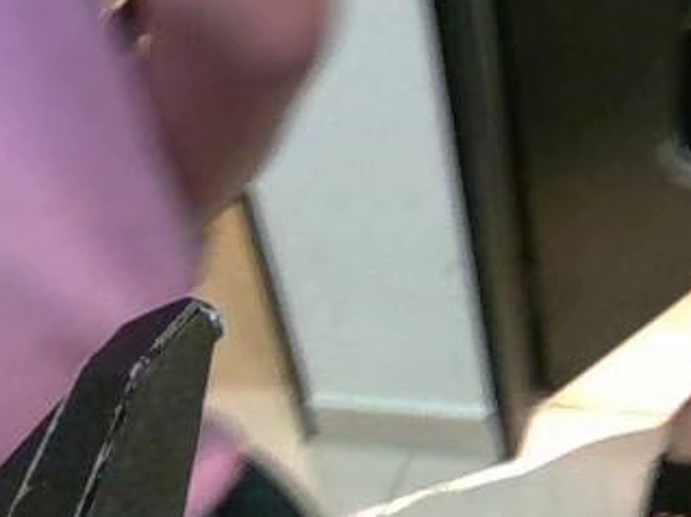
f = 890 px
Looking at this photo, would you say the surface at (x=96, y=463) is nearer to the camera than the surface at (x=177, y=48)? Return a boolean.
Answer: true
How far does the surface at (x=92, y=394) sit from the surface at (x=96, y=463) in inches?
Answer: 0.4
How far does the surface at (x=92, y=394) lie from the point of view of this shot in inches?
Answer: 3.4
Estimate the distance from the camera to the surface at (x=281, y=22). Answer in inches.
Answer: 12.3
How far does the camera sit from the surface at (x=48, y=496) in inches?
Answer: 3.0
If you stretched a string from the surface at (x=177, y=48) straight to the surface at (x=48, y=496), how long would it be in inches?
Answer: 10.2
Are the camera and the surface at (x=174, y=374) separated by more than 2 inches? Return a boolean.
Answer: true
